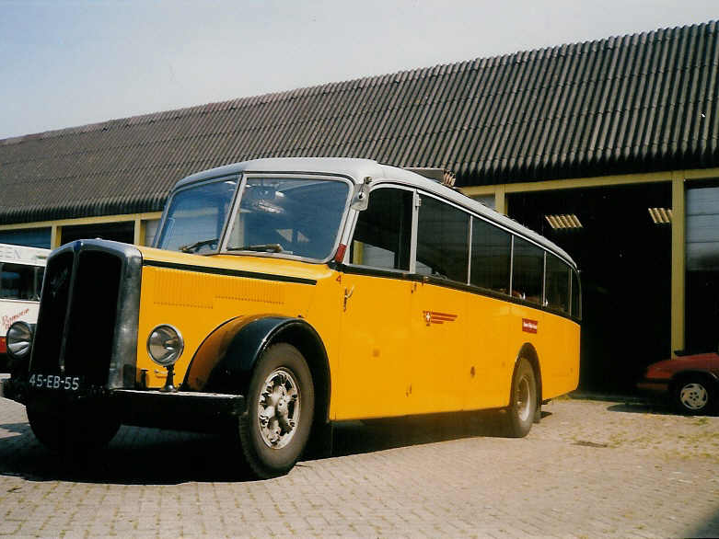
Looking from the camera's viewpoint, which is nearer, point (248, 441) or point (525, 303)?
point (248, 441)

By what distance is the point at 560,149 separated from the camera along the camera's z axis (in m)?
19.0

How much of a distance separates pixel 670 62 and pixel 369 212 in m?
13.3

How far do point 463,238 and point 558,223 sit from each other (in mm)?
14482

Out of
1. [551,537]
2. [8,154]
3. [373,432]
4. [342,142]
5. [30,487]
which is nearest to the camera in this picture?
[551,537]

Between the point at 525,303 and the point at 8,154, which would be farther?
the point at 8,154

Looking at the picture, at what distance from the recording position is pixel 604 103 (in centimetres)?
1918

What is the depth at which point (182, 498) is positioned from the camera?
5597 millimetres

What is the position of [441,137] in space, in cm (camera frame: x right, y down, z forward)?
(203, -328, 2123)

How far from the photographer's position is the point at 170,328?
598cm

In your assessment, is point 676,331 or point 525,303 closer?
point 525,303

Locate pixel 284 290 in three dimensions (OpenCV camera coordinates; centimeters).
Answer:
(-60, 16, 675)

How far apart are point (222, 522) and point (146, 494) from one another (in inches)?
38.7

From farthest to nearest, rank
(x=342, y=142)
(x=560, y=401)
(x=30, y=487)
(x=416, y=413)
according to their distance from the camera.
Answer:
(x=342, y=142)
(x=560, y=401)
(x=416, y=413)
(x=30, y=487)

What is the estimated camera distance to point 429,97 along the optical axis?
888 inches

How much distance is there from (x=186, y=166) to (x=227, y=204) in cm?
1845

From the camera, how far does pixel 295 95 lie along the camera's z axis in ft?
84.4

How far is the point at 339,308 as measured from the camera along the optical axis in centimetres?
715

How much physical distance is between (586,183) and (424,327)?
11512 millimetres

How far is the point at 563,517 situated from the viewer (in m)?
5.55

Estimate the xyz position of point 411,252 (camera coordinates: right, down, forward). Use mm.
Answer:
(494, -160, 8049)

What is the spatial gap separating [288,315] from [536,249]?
6.28m

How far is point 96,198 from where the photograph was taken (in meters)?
26.4
